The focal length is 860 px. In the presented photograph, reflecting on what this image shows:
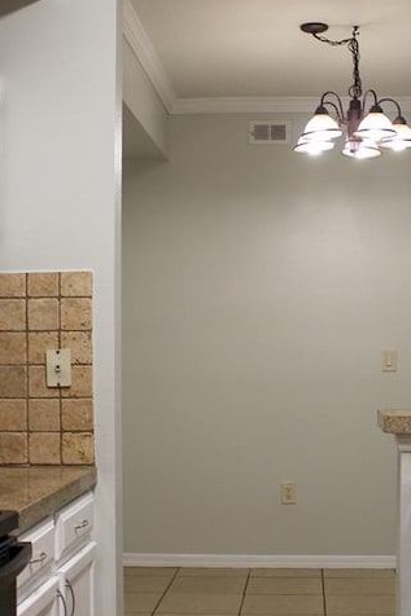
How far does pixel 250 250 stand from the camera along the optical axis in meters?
4.89

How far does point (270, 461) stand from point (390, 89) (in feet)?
7.02

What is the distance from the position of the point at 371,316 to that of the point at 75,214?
248 centimetres

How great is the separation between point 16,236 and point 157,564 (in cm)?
271

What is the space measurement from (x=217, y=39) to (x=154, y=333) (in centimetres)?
166

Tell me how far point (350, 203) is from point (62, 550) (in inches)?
121

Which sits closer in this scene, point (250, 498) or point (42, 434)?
point (42, 434)

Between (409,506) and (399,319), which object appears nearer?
(409,506)

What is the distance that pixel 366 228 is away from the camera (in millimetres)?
4809

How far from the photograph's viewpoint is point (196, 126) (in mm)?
4990

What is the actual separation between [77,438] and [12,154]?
0.88 meters

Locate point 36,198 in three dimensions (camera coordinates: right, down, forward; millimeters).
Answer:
(-506, -326, 2729)

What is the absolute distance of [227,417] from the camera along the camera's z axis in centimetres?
486

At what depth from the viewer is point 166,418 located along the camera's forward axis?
4.90 meters

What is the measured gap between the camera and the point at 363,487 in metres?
4.74

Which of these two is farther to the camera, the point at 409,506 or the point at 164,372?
the point at 164,372

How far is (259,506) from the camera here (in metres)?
4.80

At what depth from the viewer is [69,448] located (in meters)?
2.66

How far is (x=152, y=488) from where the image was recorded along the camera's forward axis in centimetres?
489

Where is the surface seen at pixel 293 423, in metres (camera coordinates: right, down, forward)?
(0.50, 0.66, 4.81)

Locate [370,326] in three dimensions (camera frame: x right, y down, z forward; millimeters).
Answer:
(923, 105, 4783)
